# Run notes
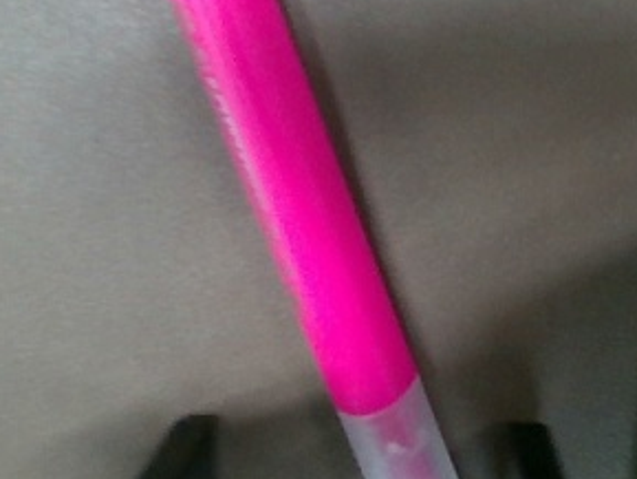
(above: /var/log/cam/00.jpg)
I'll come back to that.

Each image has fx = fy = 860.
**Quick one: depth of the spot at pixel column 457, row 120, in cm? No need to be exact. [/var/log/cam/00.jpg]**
14 cm

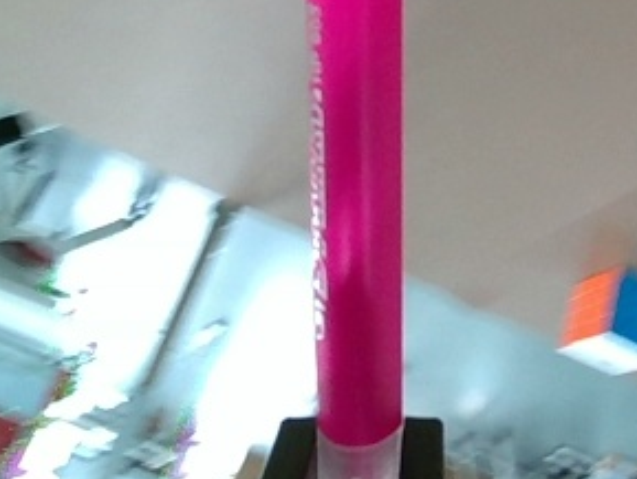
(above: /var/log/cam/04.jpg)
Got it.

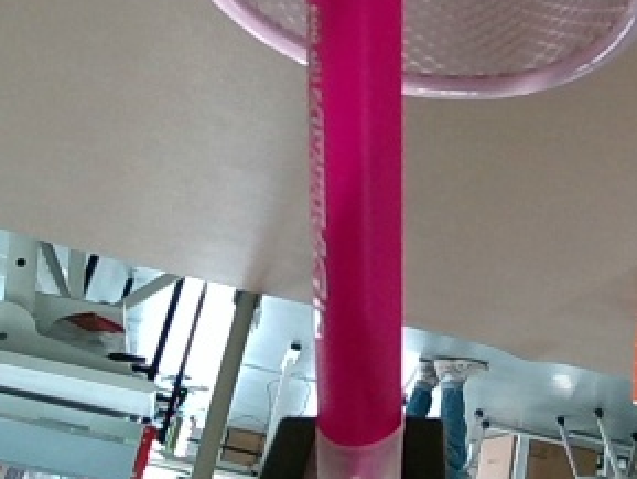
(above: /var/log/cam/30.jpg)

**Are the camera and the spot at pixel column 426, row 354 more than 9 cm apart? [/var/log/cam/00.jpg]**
yes

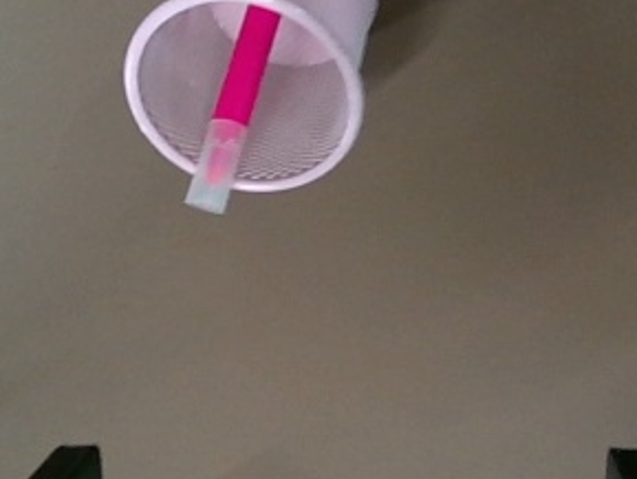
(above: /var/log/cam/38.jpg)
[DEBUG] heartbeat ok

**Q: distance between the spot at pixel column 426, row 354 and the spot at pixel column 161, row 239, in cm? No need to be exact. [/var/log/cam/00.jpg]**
5 cm

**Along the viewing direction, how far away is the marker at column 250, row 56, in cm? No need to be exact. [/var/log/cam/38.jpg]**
34 cm

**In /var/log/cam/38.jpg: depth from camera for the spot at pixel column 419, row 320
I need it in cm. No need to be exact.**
52 cm

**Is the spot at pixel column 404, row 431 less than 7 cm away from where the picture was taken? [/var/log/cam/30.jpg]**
no

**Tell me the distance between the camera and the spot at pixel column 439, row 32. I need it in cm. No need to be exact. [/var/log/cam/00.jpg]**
14 cm

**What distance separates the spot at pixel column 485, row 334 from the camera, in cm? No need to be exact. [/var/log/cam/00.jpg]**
15 cm

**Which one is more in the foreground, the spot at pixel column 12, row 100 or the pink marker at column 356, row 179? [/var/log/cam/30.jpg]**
the pink marker at column 356, row 179

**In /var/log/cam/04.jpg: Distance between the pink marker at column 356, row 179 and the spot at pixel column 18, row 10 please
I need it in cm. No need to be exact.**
55 cm

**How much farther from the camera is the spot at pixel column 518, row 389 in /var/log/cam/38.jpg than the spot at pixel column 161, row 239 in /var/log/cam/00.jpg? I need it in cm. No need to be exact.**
40 cm

